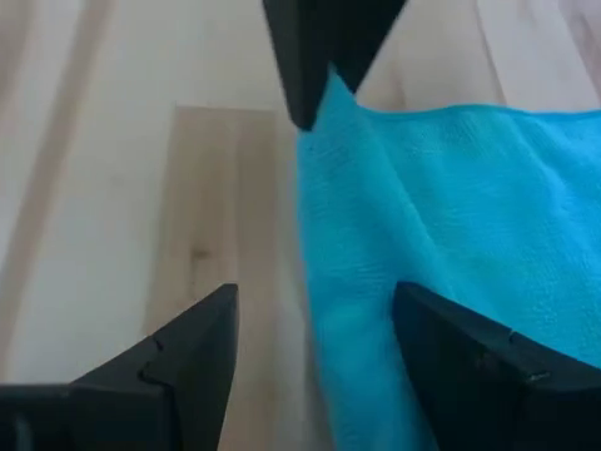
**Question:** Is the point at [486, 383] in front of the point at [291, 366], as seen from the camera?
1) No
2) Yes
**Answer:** 2)

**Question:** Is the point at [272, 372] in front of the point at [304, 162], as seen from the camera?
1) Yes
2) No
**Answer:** 1)

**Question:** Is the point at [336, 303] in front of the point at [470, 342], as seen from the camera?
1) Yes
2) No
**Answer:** 2)

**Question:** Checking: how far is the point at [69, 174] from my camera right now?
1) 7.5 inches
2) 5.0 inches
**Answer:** 2)

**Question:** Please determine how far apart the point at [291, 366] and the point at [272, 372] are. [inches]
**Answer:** 0.2 inches.

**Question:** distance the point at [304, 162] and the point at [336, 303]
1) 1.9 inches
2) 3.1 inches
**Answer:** 1)

